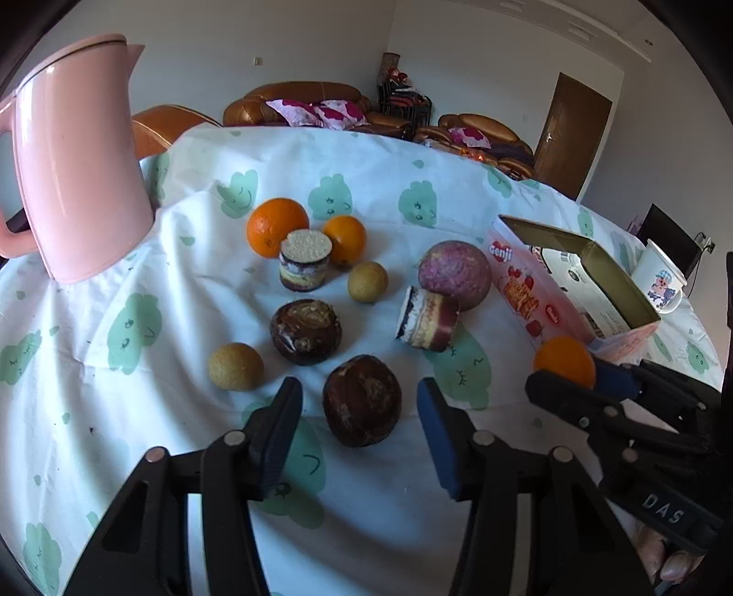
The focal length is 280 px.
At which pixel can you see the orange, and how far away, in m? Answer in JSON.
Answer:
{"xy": [563, 357], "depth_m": 0.111}

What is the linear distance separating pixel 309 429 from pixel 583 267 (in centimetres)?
39.0

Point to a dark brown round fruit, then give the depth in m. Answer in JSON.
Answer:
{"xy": [362, 408], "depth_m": 0.109}

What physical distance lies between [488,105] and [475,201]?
4.29m

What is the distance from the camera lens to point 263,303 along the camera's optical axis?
171 millimetres

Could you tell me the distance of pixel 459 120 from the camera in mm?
3012

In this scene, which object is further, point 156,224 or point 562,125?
point 562,125

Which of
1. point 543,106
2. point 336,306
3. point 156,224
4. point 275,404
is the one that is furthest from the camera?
point 543,106

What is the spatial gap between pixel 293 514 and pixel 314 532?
0.01 m

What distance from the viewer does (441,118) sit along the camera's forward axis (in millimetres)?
3141

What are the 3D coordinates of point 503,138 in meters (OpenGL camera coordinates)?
(1.943, 2.337, -2.842)

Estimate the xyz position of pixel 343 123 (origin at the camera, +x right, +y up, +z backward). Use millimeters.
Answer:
(-143, 1803, -2214)

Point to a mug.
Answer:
(659, 279)

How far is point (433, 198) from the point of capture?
0.28 metres

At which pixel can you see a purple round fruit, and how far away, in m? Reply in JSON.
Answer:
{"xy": [454, 273], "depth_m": 0.164}

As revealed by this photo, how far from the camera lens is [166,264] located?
0.18 metres

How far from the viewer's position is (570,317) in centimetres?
14.7

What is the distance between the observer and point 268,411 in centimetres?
8.8

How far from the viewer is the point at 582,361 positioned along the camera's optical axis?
0.11 meters

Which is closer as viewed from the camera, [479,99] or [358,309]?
[358,309]

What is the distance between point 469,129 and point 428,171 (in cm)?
365.1

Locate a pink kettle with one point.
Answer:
[78, 160]
